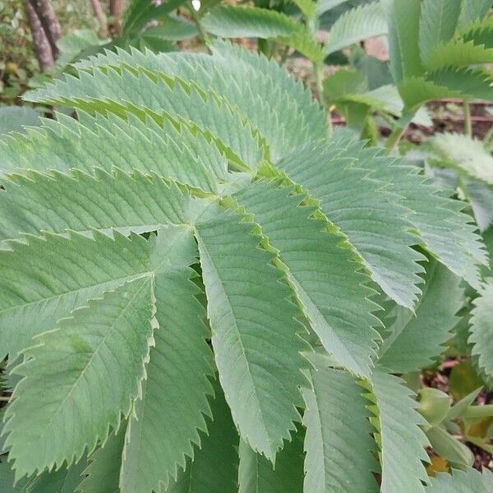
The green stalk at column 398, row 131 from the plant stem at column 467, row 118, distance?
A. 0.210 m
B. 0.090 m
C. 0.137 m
A. 0.210 m
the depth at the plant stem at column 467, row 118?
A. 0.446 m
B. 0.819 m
B. 0.819 m
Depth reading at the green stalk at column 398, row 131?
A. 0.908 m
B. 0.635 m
B. 0.635 m
